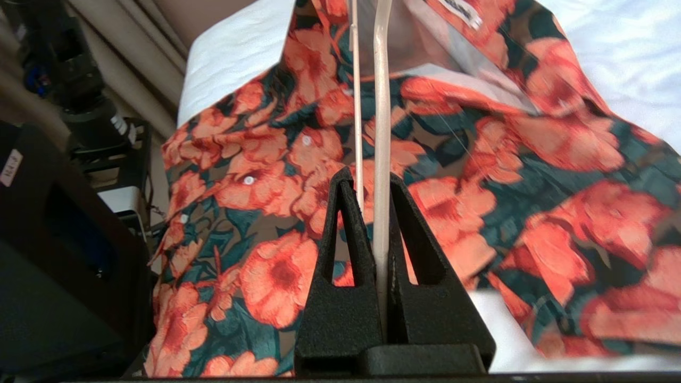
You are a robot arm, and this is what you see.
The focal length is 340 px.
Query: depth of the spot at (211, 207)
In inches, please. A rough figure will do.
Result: The depth is 18 inches.
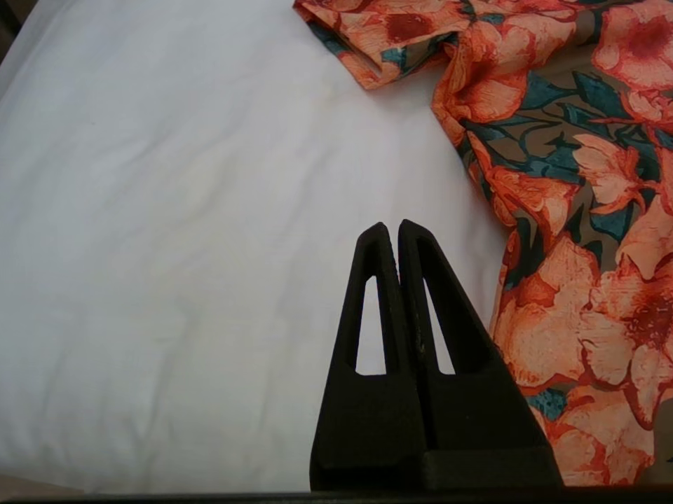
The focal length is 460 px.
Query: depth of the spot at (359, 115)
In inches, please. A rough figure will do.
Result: The depth is 15 inches.
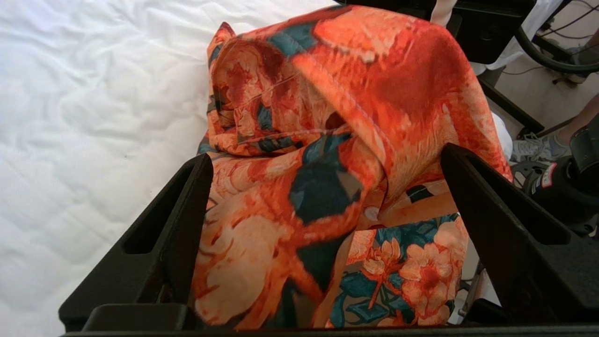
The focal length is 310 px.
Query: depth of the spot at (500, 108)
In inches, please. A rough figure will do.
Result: The depth is 51 inches.
